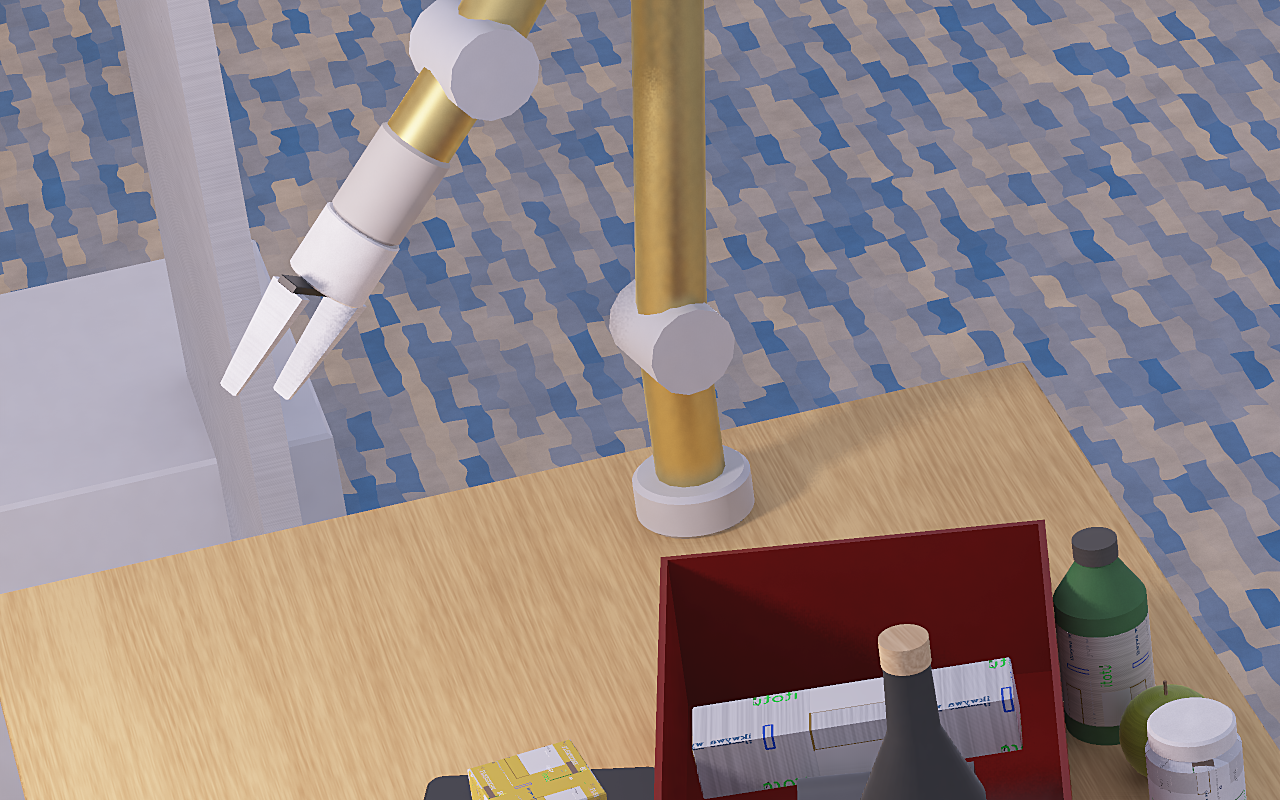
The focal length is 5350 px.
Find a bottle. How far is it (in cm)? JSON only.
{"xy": [1101, 637], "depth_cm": 351.8}
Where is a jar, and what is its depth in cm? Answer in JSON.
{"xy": [1194, 752], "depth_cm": 336.2}
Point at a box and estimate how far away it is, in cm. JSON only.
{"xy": [843, 728], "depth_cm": 339.5}
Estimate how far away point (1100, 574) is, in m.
3.513
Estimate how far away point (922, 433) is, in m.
3.955
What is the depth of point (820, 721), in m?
3.403
